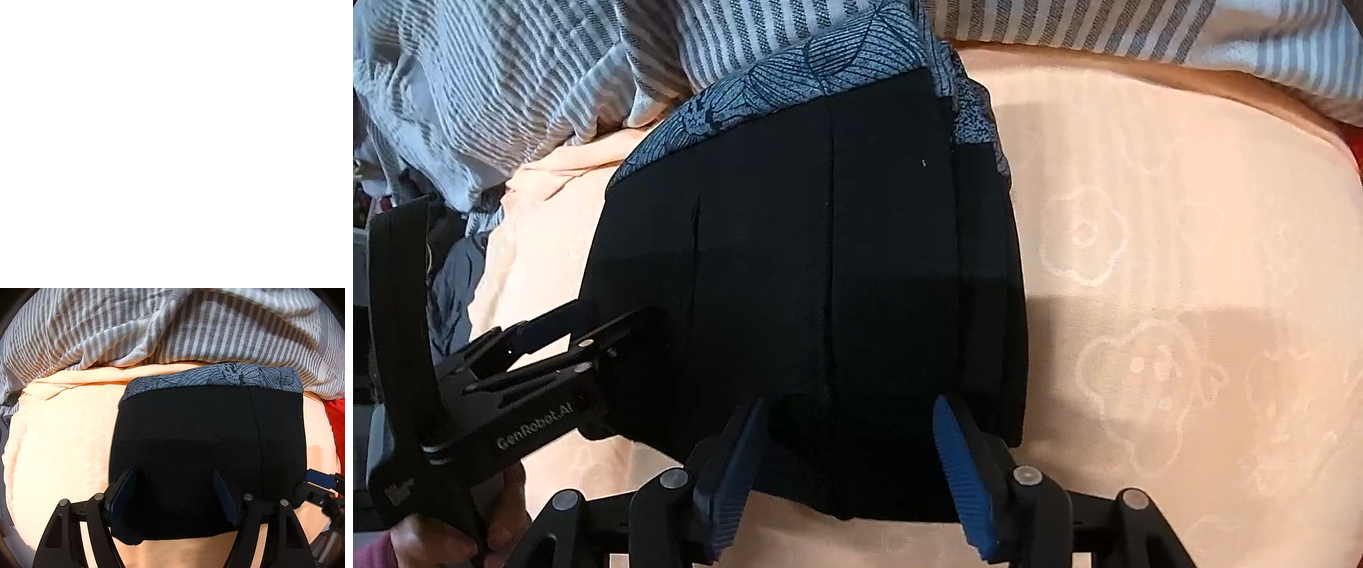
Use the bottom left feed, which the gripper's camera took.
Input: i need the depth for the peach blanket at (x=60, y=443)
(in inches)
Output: Somewhere near 7 in.
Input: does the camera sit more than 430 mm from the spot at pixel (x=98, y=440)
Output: No.
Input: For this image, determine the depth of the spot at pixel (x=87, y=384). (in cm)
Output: It's roughly 22 cm from the lens.
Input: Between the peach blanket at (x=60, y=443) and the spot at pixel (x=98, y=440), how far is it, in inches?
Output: Approximately 4 in.
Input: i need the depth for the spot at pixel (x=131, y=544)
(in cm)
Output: 10 cm.
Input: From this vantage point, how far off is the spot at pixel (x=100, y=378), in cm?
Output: It's about 21 cm away.
